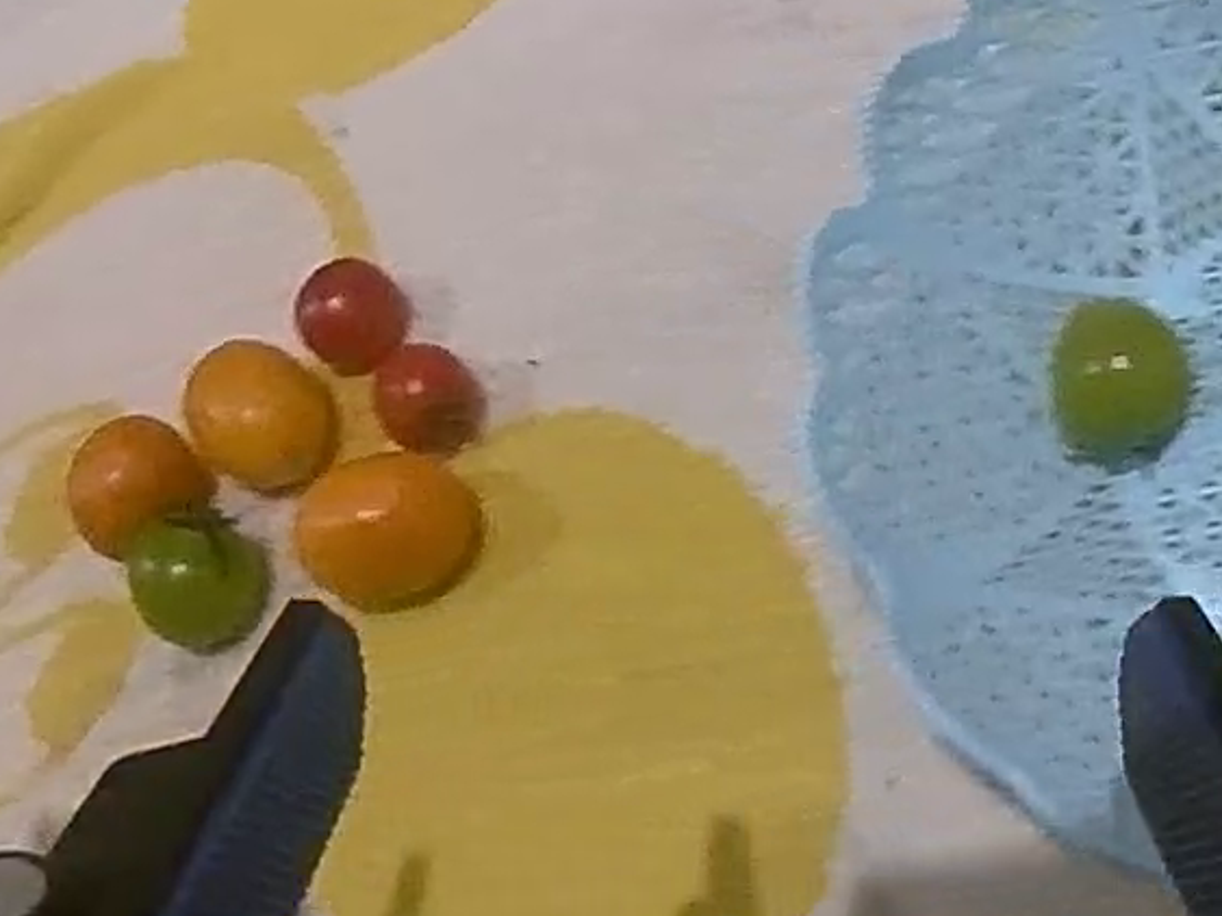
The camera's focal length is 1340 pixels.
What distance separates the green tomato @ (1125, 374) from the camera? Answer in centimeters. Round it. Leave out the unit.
25
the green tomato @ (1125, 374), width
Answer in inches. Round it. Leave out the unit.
1
